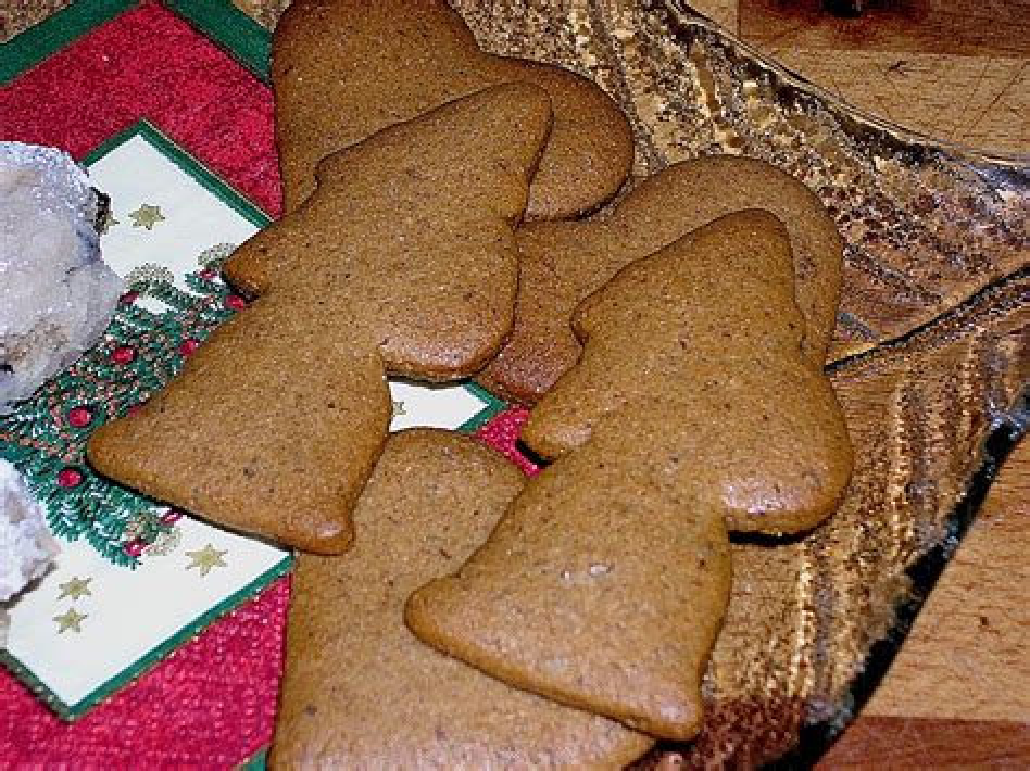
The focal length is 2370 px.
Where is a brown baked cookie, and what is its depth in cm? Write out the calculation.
Position in the image: (650, 485)
Endpoints: (542, 693), (781, 224)
Apparent span = √((781 − 542)² + (693 − 224)²) = 526 px
Actual span ≈ 7.8 cm
Distance from the camera = focal length × actual span / apparent span = 2370 × 7.8 / 526 = 35.1 cm
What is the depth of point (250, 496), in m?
0.353
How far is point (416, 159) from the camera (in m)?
0.384
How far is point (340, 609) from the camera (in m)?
0.348
